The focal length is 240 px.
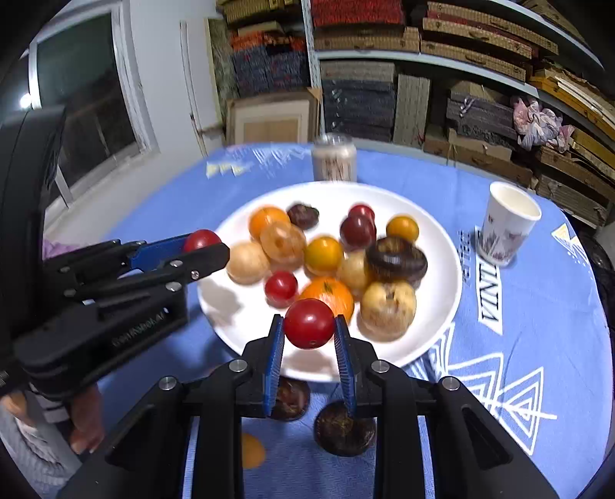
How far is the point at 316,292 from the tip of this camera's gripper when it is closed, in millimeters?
48

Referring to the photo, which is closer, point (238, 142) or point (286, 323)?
point (286, 323)

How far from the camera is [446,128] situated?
91.7 centimetres

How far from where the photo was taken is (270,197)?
300 millimetres

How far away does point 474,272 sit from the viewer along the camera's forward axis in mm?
224

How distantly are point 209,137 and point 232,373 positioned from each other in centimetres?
162.5

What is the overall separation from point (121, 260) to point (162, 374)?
0.397ft

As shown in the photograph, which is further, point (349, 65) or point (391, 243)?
point (349, 65)

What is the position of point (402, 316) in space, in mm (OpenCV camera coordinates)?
(68, 40, 160)

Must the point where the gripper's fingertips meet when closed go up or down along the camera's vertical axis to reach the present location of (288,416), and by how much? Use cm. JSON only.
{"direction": "down", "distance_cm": 7.0}

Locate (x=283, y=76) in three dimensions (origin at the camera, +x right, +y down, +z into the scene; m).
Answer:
(-0.155, -1.117, 1.096)

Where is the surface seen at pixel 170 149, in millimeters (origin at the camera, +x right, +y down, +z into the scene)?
(-814, -666, 1109)

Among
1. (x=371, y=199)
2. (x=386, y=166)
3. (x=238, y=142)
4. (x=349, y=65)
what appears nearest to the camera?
(x=371, y=199)

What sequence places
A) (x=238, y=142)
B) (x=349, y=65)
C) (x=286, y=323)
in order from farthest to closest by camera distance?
(x=238, y=142), (x=349, y=65), (x=286, y=323)

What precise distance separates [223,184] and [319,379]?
0.409 metres

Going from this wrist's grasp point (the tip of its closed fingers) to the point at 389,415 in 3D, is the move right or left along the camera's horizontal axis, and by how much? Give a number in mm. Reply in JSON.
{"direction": "right", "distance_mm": 21}

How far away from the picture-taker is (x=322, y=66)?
0.951 metres

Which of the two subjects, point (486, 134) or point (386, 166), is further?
point (486, 134)

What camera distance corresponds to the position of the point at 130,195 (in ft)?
3.291

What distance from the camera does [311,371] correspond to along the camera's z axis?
5.73 inches

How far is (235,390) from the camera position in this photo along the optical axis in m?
0.066

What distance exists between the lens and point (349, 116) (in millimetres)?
1101

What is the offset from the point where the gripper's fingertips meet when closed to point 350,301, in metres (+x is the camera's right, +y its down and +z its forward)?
(0.030, -0.007, 0.045)

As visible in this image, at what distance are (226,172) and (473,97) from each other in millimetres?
1138

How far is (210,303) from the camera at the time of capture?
0.627ft

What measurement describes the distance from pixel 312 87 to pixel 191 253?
4.321 feet

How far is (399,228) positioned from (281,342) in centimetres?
18.1
